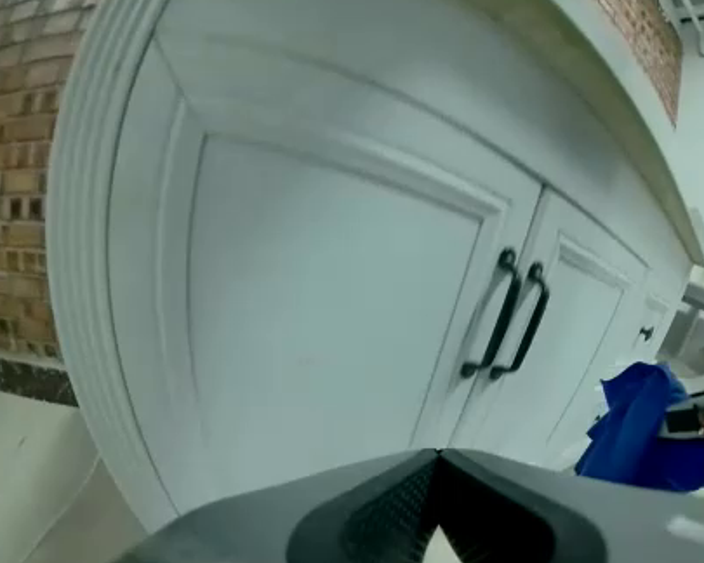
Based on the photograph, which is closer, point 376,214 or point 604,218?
point 376,214

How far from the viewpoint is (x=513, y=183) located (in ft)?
0.574

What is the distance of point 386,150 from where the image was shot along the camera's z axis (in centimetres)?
15.5

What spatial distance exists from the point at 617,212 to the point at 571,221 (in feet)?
0.320

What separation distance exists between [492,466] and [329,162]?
172 mm

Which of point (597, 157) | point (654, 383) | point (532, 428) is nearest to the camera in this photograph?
point (654, 383)

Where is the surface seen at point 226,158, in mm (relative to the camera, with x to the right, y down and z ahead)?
(-71, -68, 144)

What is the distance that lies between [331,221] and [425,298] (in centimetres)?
8.9

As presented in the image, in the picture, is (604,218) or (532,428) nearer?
(604,218)

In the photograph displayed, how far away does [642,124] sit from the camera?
130 mm

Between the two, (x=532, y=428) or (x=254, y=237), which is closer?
(x=254, y=237)

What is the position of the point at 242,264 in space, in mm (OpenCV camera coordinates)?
(-66, -11, 163)

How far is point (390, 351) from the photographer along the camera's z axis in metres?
0.202

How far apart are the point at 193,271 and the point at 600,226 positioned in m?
0.365

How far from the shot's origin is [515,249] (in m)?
0.192

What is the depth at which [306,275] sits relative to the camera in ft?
0.567

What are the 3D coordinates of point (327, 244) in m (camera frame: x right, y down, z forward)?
(-0.016, -0.023, 0.170)

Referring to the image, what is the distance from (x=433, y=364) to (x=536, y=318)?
0.102m

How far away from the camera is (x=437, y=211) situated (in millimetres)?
177

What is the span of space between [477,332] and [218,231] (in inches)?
8.21

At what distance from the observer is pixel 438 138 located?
0.156 meters

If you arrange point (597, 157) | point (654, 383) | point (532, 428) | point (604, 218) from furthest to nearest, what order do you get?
1. point (532, 428)
2. point (604, 218)
3. point (597, 157)
4. point (654, 383)

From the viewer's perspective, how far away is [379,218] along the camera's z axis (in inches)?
6.75
